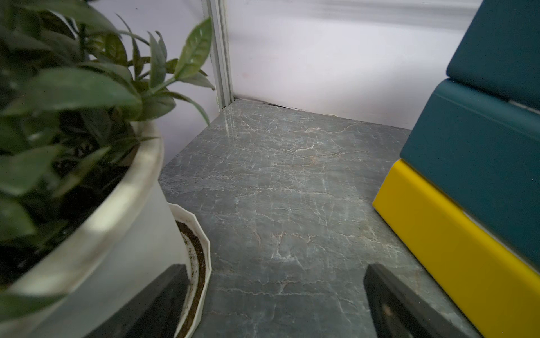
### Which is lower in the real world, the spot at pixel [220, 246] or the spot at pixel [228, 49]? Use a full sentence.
The one that's lower is the spot at pixel [220, 246].

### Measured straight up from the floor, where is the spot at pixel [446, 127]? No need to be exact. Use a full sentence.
Measured up from the floor, the spot at pixel [446, 127] is at 5 in.

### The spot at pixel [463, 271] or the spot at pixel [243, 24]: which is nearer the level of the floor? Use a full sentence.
Of the spot at pixel [463, 271] and the spot at pixel [243, 24], the spot at pixel [463, 271] is lower.

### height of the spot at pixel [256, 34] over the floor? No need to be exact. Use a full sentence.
The spot at pixel [256, 34] is 5 in above the floor.

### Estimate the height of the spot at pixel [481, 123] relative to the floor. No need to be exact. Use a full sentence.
The spot at pixel [481, 123] is 5 in above the floor.

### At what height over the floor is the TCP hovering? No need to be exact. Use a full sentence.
To bring its tips level with the floor, the hand must descend 4 in.

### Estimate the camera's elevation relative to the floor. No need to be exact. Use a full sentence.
The camera is 8 in above the floor.

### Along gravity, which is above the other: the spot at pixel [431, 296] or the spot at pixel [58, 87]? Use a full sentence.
The one that's higher is the spot at pixel [58, 87].

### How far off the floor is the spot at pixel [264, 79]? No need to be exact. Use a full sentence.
Relative to the floor, the height of the spot at pixel [264, 79] is 2 in.

